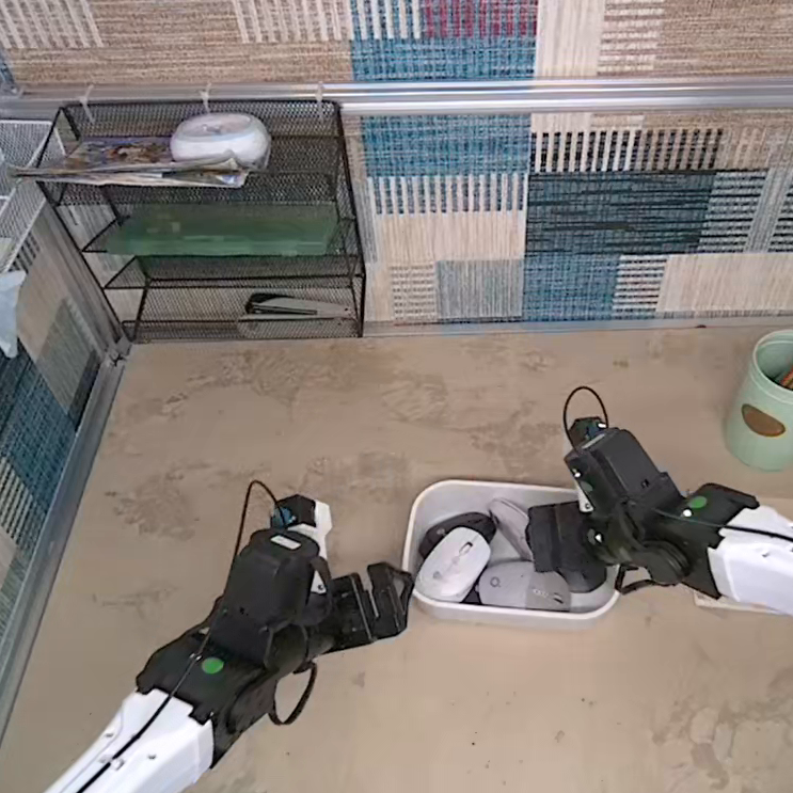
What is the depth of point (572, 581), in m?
0.954
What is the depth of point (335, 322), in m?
1.094
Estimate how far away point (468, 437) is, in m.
1.100
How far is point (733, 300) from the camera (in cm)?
125.1
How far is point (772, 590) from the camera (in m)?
0.575
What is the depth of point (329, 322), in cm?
109.3
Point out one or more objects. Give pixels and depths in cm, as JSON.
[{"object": "black stapler bottom shelf", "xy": [288, 303], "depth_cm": 111.6}, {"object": "black wire shelf rack", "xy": [172, 272], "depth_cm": 117.1}]
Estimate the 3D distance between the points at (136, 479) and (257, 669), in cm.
55.8
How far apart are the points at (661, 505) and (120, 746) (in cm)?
44.1
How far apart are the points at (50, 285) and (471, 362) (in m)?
0.591
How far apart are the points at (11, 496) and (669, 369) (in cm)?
90.1
